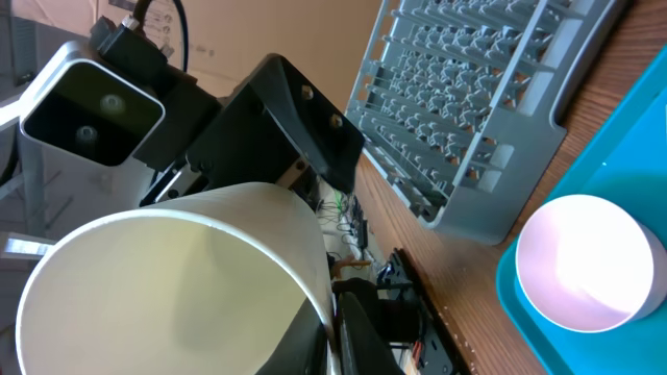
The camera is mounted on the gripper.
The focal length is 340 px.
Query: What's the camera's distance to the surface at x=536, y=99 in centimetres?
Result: 36.0
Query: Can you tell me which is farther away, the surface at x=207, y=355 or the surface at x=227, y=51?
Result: surface at x=227, y=51
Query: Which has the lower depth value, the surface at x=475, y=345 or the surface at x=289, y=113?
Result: surface at x=289, y=113
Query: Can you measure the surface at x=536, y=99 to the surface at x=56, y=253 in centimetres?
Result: 41.4
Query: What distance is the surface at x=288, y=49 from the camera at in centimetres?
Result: 79.8
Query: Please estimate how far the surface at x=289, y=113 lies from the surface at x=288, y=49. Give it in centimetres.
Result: 72.7
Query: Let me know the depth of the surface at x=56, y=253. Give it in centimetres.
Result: 8.5
